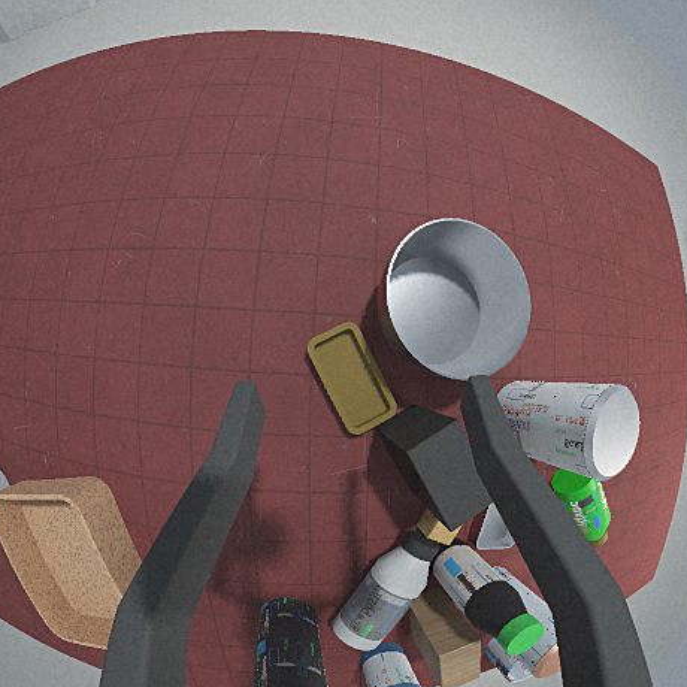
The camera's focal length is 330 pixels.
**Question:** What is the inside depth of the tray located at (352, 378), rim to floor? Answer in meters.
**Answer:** 0.008

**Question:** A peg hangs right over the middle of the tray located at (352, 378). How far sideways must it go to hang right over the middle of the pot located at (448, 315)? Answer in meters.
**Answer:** 0.090

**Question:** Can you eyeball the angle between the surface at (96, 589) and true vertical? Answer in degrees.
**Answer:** 90

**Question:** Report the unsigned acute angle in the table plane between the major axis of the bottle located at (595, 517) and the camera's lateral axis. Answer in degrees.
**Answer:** 57

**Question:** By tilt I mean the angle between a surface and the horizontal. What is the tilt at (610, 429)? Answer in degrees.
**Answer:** 0

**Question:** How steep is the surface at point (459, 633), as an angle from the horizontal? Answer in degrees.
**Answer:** 90

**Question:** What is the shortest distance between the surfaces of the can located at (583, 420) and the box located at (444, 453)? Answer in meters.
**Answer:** 0.051

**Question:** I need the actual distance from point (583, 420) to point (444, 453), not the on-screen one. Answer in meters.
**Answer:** 0.091

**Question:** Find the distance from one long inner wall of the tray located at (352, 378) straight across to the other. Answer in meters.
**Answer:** 0.032

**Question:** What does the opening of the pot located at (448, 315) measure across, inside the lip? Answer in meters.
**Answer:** 0.111

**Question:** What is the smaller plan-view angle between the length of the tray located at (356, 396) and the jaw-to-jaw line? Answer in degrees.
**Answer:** 65

